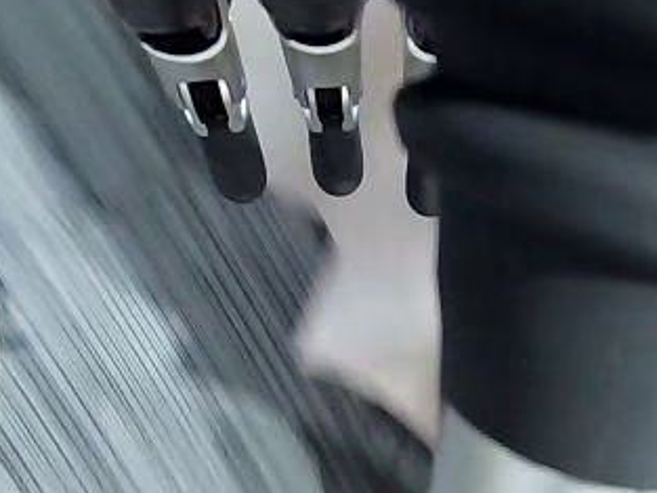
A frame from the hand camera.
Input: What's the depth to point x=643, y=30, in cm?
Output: 5.0 cm
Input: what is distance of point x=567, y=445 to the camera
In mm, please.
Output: 64 mm
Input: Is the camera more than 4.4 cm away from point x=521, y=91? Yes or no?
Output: yes
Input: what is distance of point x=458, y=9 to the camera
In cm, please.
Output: 5.9 cm
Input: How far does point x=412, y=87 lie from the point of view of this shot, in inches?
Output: 2.6 in
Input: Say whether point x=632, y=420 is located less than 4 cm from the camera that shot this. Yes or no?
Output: no
